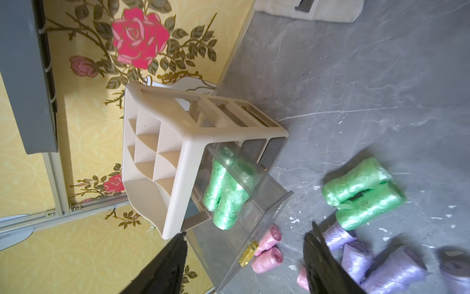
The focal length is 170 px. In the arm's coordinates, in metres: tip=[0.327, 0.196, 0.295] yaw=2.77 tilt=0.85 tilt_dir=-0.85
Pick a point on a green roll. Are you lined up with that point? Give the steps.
Green roll: at (368, 175)
Where the gripper would land, going straight down: (356, 165)
Gap right in the image ≈ 0.023 m
Gap up in the image ≈ -0.006 m
Image right, in the arm's axes = (cos(yaw), sin(yaw)) = (cos(2.77), sin(2.77)) = (-0.932, 0.363)
Image up, in the arm's axes = (-sin(yaw), cos(yaw)) = (-0.363, -0.932)
Move = gap right × image right + gap up × image up = 0.023 × (-0.932, 0.363) + (-0.006) × (-0.363, -0.932) = (-0.019, 0.014) m
Goal = tip + move = (0.327, 0.196) + (-0.019, 0.014) = (0.308, 0.210) m
Length of the move = √((-0.019)² + 0.014²) = 0.024 m
Lined up (within 0.02 m)? 0.024 ≥ 0.02, so no
